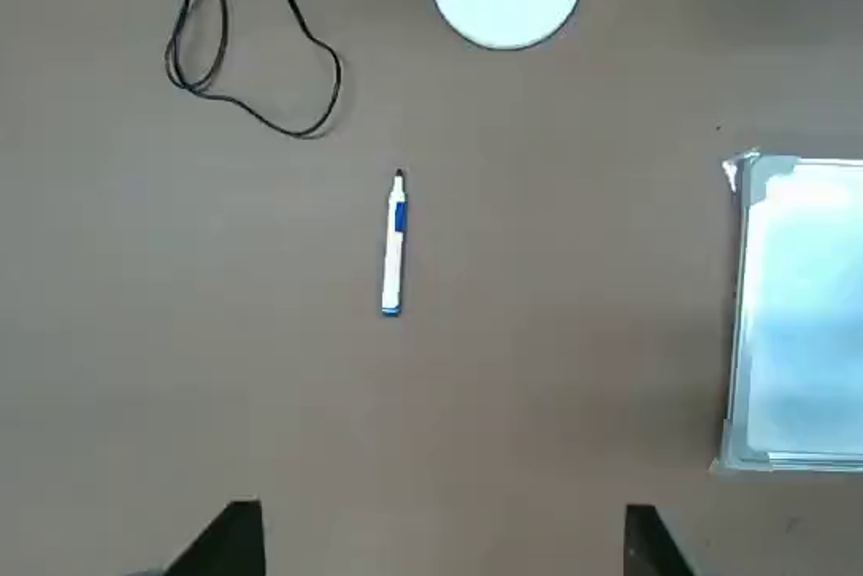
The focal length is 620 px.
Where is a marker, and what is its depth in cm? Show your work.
Location: (398, 200)
Endpoints: (390, 316), (399, 170)
Size in pixels = √((399 − 390)² + (316 − 170)²) = 146 px
Real size ≈ 13.6 cm
Depth = focal length × real size / size in pixels = 620 × 13.6 / 146 = 57.8 cm
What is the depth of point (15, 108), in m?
0.57
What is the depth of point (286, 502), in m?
0.61
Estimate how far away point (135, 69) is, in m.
0.57
